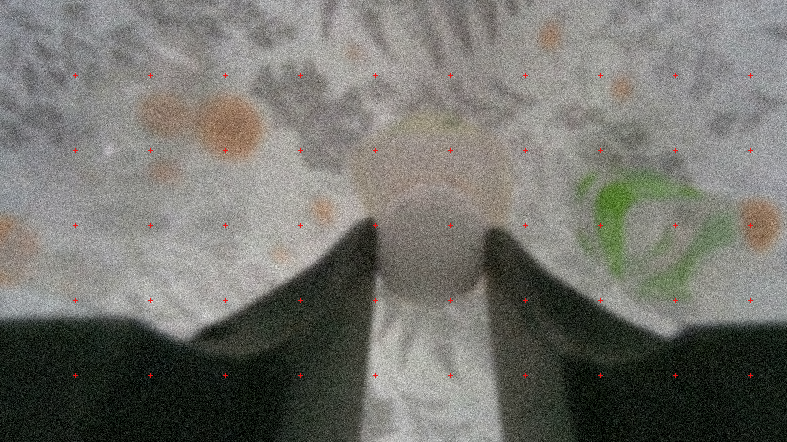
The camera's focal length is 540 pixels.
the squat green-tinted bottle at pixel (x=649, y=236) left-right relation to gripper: right
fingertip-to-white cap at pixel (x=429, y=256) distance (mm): 9
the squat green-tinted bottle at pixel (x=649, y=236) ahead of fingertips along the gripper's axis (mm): 55
